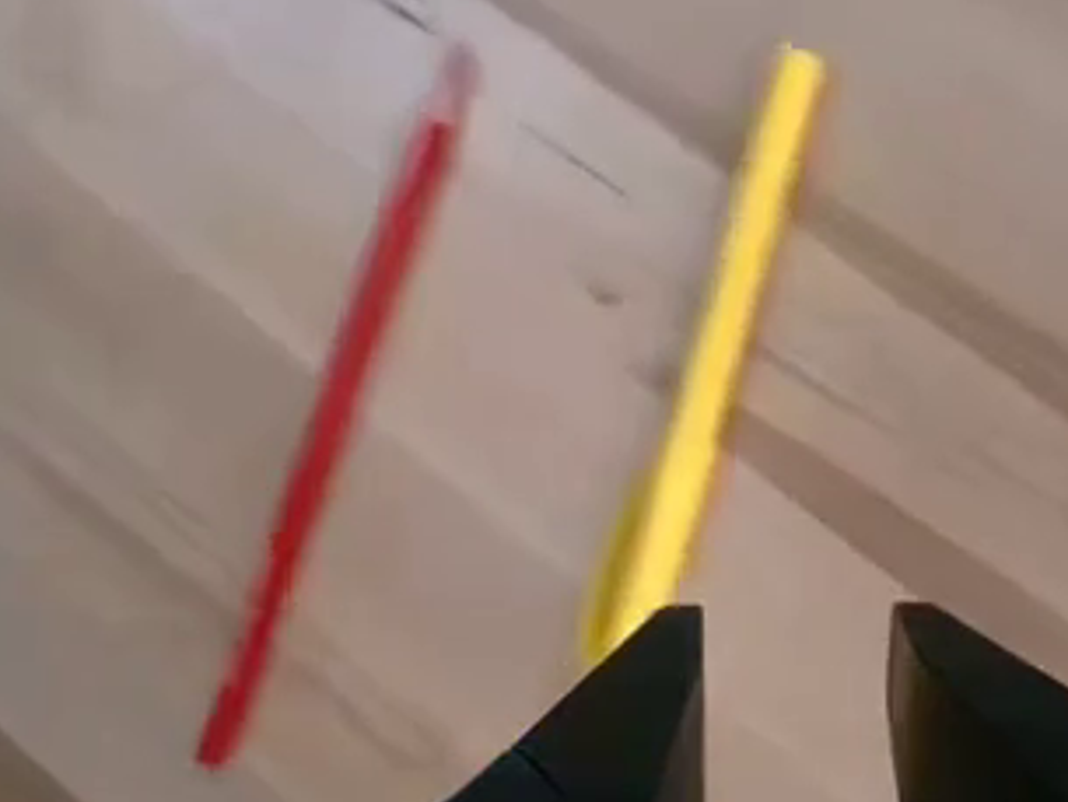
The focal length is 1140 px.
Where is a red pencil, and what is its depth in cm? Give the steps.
Position in the image: (334, 408)
Edges: (204, 765), (464, 54)
Size in pixels = sqrt((464 - 204)**2 + (765 - 54)**2) = 757 px
Physical size ~ 17.7 cm
Depth = focal length * physical size / size in pixels = 1140 * 17.7 / 757 = 26.7 cm
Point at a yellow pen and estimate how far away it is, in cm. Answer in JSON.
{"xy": [705, 351], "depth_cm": 22.3}
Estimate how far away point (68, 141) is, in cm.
26.5
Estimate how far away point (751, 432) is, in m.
0.226
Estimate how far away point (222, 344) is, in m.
0.260
